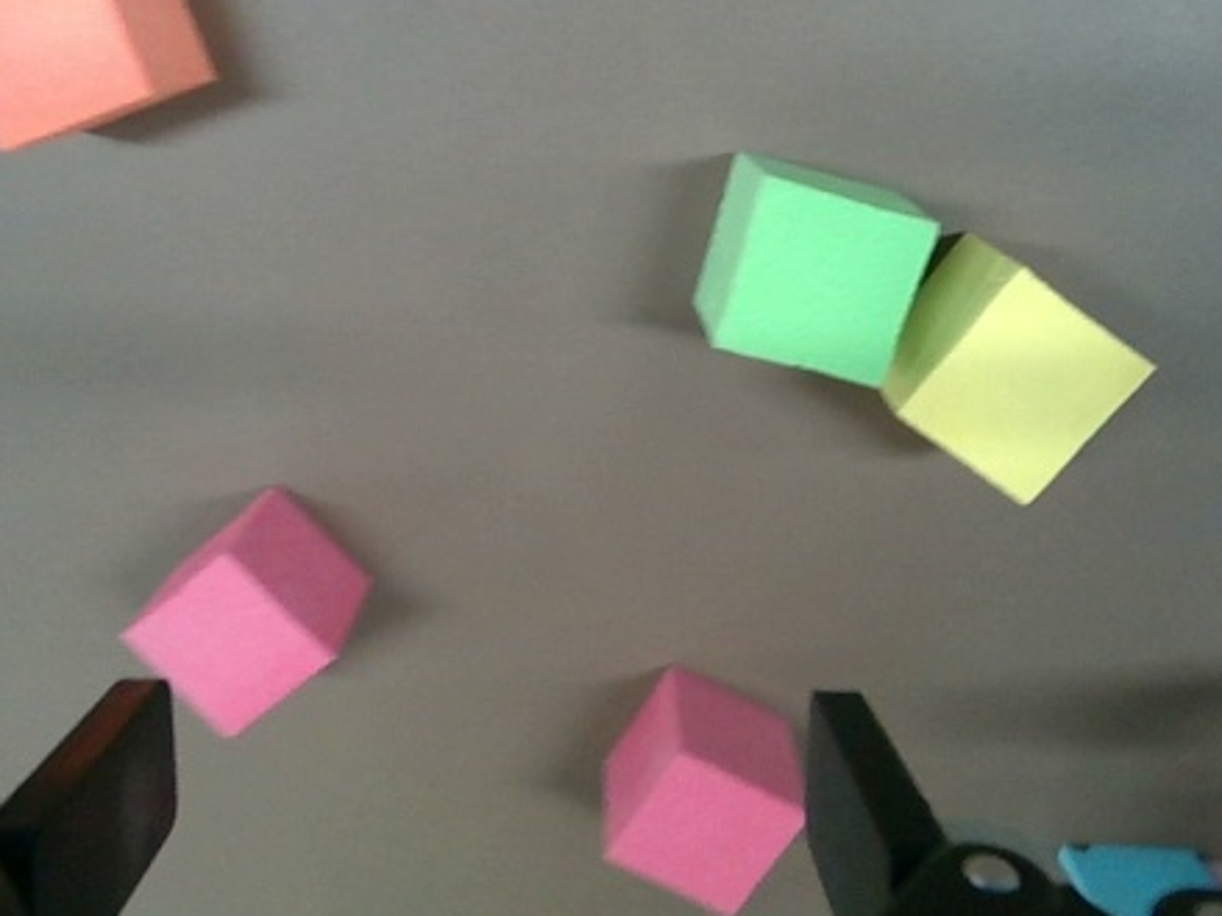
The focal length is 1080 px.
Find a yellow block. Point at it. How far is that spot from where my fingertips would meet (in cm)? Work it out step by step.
Where the fingertips would meet: pixel (491, 745), depth ≈ 16.4 cm
Yellow block: pixel (1006, 374), depth ≈ 36.0 cm
Ahead = object depth − fingertip depth = 36.0 − 16.4 = 19.6 cm
Right of the fingertips ≈ 16.0 cm
Down from the fingertips ≈ -5.0 cm
Straight-line distance = √(ahead² + right² + down²) = √(19.6² + 16.0² + (-5.0)²) = 25.8 cm
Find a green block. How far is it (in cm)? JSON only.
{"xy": [819, 254], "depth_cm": 35.4}
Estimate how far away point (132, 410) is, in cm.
45.1
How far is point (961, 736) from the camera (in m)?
0.474
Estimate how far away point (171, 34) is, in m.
0.377
